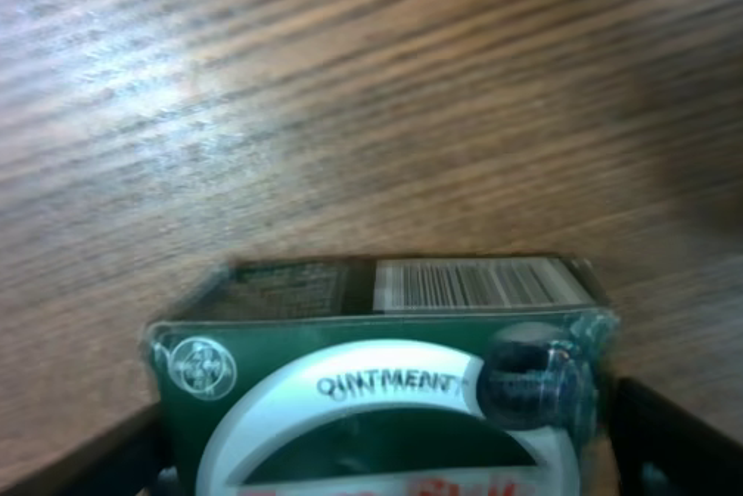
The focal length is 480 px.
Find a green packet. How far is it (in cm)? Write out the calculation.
Pixel: (373, 377)
Opposite edges: (154, 375), (608, 375)
Size in the image = 608 - 154 = 454 px
Actual size ~ 6.4 cm
Distance = focal length * actual size / size in the image = 480 * 6.4 / 454 = 6.8 cm
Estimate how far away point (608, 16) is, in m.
0.077
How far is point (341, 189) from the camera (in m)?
0.086
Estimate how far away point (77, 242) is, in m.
0.090
